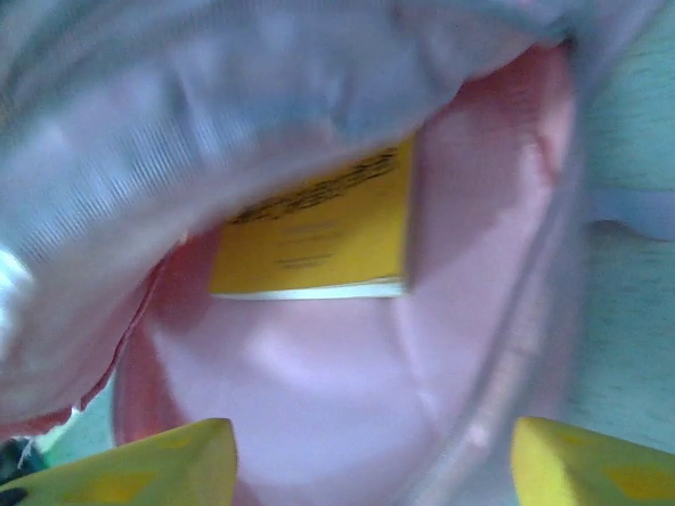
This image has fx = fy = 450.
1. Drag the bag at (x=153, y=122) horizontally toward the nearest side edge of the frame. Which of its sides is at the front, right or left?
left
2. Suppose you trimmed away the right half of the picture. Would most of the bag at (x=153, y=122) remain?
yes
